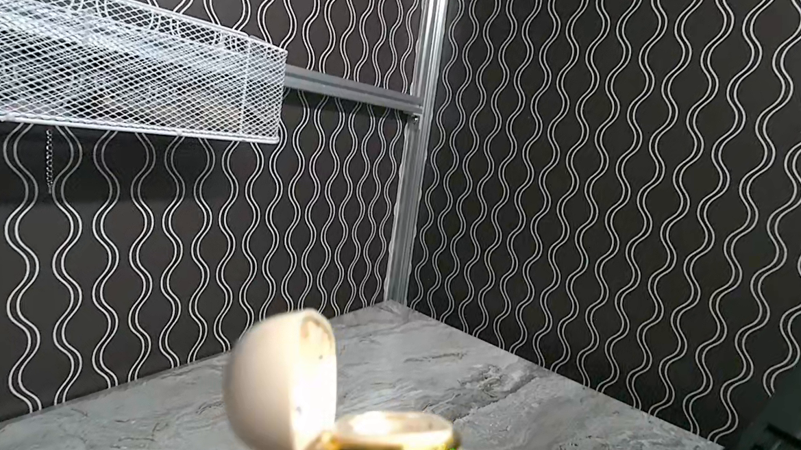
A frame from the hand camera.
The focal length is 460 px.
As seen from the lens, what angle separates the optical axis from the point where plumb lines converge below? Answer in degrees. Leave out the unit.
79
